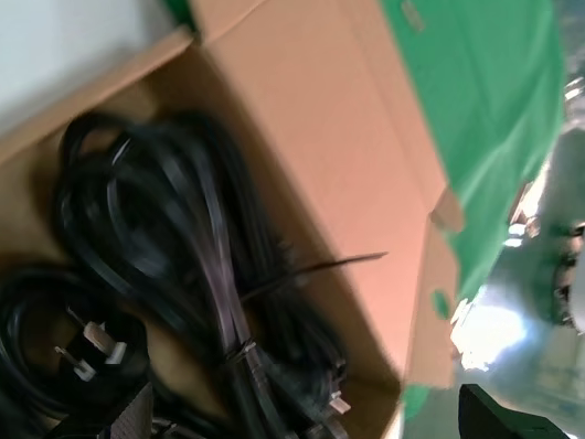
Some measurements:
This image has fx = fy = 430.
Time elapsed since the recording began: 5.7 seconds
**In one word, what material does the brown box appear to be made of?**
Cardboard

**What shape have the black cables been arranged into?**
The black cables are gathered into elongated, rounded loops.

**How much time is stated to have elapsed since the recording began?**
The stated elapsed time is 5.7 seconds.

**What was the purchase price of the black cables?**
The photo cannot tell.

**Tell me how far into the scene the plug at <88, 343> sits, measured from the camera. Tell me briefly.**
In this image, the depth of the plug at <88, 343> is roughly 17 cm.

